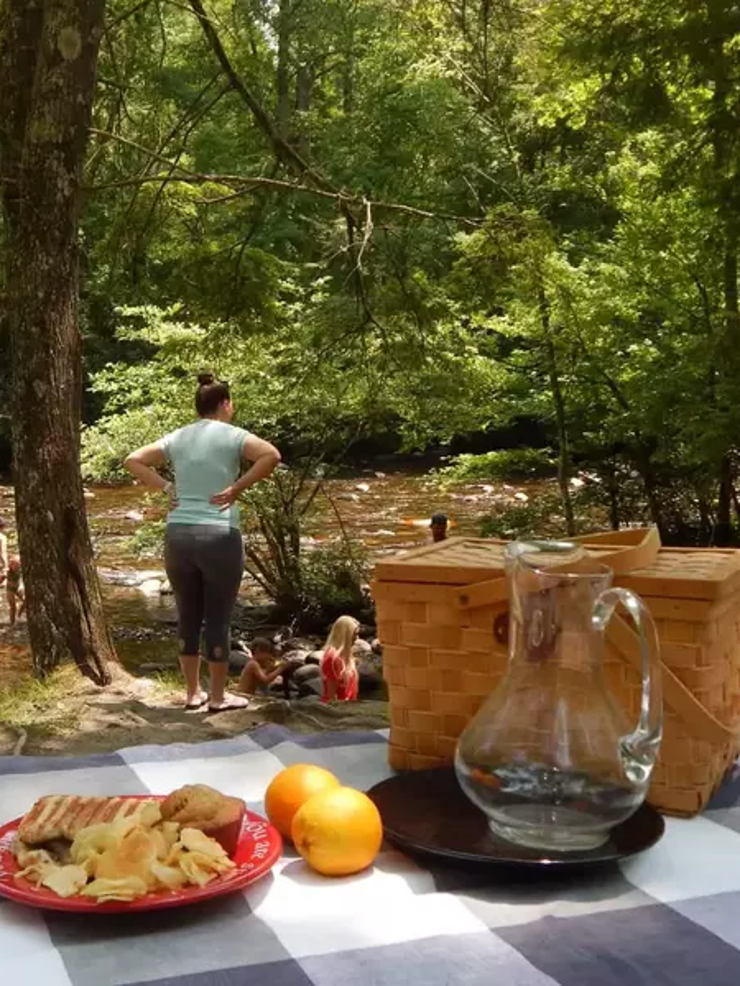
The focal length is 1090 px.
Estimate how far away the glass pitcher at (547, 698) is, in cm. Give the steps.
Edges: (584, 550), (510, 843)
Actual size ≈ 33.9 cm
Size in pixels = √((584 − 510)² + (843 − 550)²) = 302 px
Depth = focal length × actual size ÷ size in pixels = 1090 × 33.9 ÷ 302 = 122.4 cm
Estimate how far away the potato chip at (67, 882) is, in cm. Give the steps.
Edges: (41, 880), (87, 880)
Actual size ≈ 4.9 cm
Size in pixels = 87 − 41 = 46 px
Depth = focal length × actual size ÷ size in pixels = 1090 × 4.9 ÷ 46 = 116.1 cm
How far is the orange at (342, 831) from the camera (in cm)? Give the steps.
Edges: (290, 831), (382, 831)
Actual size ≈ 10.5 cm
Size in pixels = 382 − 290 = 92 px
Depth = focal length × actual size ÷ size in pixels = 1090 × 10.5 ÷ 92 = 124.4 cm
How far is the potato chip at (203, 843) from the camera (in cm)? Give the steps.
Edges: (179, 837), (227, 852)
Actual size ≈ 5.6 cm
Size in pixels = √((227 − 179)² + (852 − 837)²) = 50 px
Depth = focal length × actual size ÷ size in pixels = 1090 × 5.6 ÷ 50 = 122.1 cm
